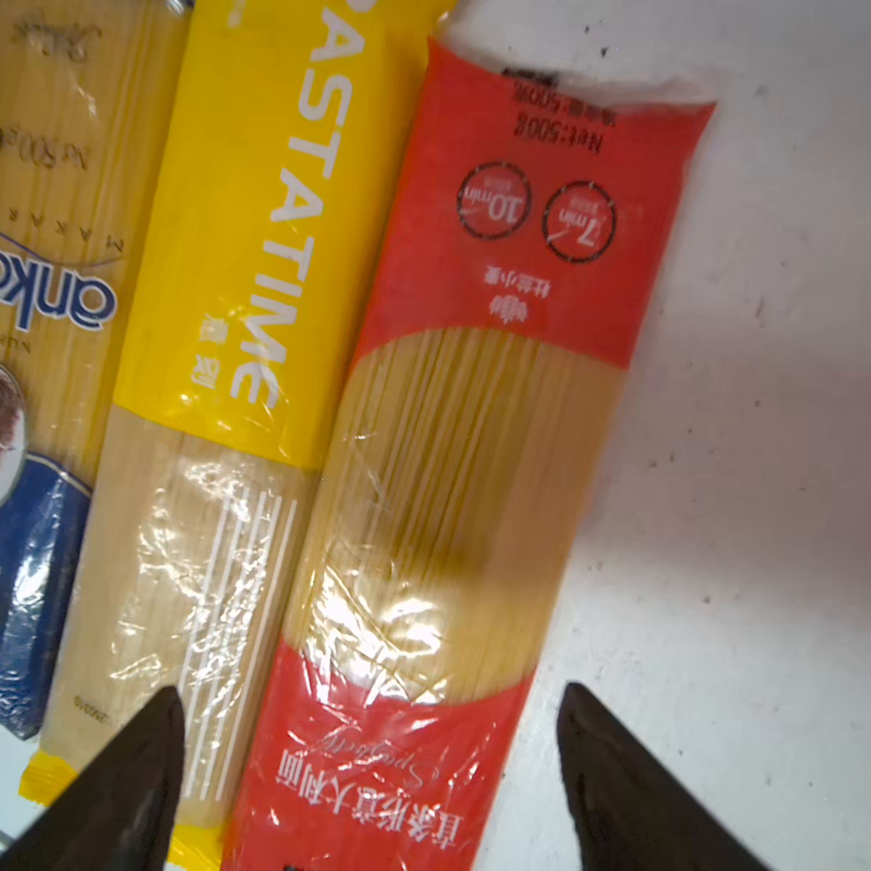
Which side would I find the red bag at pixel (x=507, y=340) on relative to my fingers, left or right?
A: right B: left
A
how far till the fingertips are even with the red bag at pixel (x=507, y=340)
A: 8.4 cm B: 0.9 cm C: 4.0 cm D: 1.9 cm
A
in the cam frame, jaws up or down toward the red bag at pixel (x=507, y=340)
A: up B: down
A
